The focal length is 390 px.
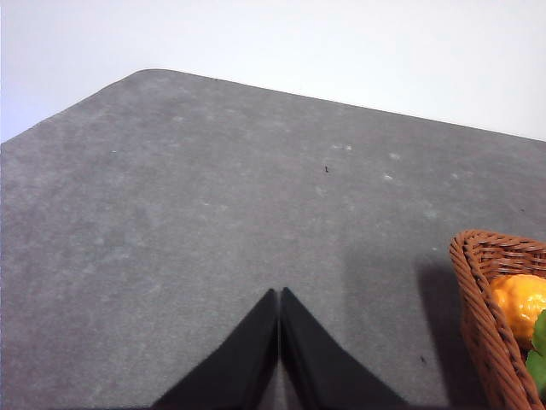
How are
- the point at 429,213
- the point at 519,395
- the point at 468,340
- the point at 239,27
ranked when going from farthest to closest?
the point at 239,27, the point at 429,213, the point at 468,340, the point at 519,395

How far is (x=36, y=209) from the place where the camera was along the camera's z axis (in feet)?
1.09

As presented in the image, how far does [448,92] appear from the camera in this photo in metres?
0.70

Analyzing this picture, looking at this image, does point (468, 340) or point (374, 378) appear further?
point (468, 340)

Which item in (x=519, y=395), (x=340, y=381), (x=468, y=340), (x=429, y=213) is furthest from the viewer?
(x=429, y=213)

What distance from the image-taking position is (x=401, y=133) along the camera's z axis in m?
0.64

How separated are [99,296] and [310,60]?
563 mm

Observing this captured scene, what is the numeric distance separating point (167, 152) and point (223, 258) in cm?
19.5

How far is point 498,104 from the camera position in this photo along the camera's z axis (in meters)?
0.71

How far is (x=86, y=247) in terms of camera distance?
30.6cm

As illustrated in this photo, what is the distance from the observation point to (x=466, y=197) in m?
0.48

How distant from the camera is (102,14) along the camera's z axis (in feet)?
2.25

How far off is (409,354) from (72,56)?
0.77m

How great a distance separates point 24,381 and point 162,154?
28.7 centimetres

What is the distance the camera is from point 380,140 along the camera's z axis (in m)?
0.60

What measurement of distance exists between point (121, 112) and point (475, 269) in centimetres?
47.9

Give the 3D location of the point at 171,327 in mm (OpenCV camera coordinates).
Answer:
(-74, 81, 257)

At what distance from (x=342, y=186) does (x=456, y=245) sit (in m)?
0.20

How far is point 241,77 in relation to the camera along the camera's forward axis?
725 mm

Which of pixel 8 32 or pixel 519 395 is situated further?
pixel 8 32

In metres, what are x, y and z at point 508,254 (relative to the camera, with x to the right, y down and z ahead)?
(0.167, 0.037, 0.289)

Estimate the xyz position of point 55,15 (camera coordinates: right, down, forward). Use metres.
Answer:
(-0.410, -0.338, 0.695)

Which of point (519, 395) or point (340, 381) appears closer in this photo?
point (340, 381)
